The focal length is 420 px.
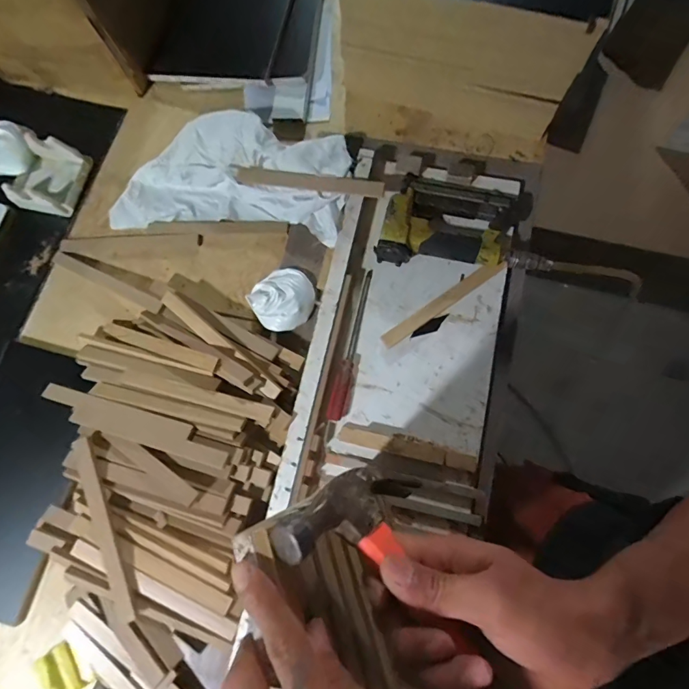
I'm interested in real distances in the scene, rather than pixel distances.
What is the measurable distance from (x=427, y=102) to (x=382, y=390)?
1.744 ft

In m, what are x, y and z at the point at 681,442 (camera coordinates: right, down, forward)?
(1.006, 0.294, 1.232)

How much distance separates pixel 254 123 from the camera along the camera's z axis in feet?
2.123

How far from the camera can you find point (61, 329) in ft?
2.251

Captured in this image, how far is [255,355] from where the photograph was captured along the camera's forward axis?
60.0cm

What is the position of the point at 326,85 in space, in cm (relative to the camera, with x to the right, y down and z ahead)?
(-3.2, -46.7, 76.2)

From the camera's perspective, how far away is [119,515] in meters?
0.551

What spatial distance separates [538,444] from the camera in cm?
131.1

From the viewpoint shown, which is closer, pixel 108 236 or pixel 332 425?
pixel 332 425

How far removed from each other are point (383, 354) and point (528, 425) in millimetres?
936

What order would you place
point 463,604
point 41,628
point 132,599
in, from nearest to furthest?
point 463,604 → point 132,599 → point 41,628

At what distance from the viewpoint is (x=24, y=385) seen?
62.8 cm

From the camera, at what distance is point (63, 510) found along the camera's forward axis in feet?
1.879

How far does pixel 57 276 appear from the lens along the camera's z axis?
0.688 meters

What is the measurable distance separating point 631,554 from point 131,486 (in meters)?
0.544

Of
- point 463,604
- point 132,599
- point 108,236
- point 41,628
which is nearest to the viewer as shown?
point 463,604

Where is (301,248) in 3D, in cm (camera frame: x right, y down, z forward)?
(-6.8, -15.1, 66.6)

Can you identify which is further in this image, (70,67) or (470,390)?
(70,67)

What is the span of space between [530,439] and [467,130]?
959mm

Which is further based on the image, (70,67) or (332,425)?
(70,67)

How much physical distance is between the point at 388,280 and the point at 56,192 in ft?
1.989

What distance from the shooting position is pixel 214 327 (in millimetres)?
614

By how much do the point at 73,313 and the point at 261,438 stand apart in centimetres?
38.7
